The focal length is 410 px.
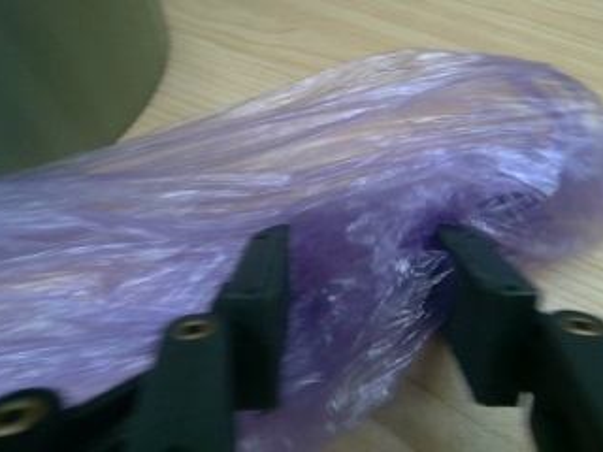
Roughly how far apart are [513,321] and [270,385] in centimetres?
4.2

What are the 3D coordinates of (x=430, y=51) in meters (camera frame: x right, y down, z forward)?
(0.051, -0.068, 0.157)

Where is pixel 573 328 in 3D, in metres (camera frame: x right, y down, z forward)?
(0.044, 0.016, 0.062)

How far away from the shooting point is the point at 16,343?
9.0 cm

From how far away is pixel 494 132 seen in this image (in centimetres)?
11.7

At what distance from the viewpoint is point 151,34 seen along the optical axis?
148mm

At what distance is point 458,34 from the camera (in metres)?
0.166

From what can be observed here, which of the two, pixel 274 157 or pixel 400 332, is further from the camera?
pixel 274 157

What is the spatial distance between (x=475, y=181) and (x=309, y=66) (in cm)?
8.8

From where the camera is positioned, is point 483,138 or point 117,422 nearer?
point 117,422

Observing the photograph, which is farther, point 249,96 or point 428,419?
point 249,96

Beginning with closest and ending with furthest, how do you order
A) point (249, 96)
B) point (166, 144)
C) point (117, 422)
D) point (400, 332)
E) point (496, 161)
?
point (117, 422), point (400, 332), point (496, 161), point (166, 144), point (249, 96)

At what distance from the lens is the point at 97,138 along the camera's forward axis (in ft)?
0.430

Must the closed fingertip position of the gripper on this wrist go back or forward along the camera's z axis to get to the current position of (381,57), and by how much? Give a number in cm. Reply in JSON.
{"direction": "forward", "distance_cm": 4.6}

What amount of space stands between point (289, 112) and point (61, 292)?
85 mm

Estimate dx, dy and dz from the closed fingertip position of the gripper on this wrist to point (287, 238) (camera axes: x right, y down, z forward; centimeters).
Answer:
(-1.9, -0.4, -2.1)

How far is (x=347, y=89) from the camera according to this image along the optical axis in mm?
145

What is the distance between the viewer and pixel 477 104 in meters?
0.130

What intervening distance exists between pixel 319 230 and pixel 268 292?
0.032 m

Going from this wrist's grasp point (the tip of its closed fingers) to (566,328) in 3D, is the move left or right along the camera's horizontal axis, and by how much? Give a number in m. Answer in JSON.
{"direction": "right", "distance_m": 0.026}

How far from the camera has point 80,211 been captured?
0.344 feet

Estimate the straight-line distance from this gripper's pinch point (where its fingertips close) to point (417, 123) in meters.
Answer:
0.046

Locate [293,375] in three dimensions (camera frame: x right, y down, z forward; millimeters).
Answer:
(-2, 30, 82)

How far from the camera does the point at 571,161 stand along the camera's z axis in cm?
10.8

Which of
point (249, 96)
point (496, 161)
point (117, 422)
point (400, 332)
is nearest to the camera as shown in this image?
point (117, 422)

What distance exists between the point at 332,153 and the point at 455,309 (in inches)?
2.35

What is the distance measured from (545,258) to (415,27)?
0.120 meters
